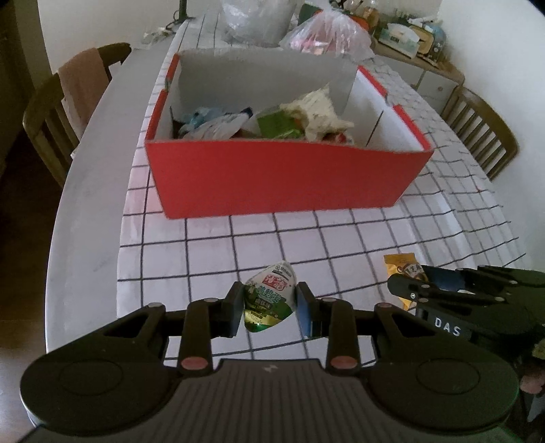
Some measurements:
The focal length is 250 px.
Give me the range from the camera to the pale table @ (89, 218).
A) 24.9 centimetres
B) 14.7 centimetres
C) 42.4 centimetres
A
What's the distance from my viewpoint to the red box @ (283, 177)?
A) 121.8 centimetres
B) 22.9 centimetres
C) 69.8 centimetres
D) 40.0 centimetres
B
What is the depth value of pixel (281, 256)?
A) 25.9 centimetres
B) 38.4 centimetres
A
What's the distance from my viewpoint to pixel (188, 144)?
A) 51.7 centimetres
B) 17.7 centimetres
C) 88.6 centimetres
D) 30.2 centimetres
B
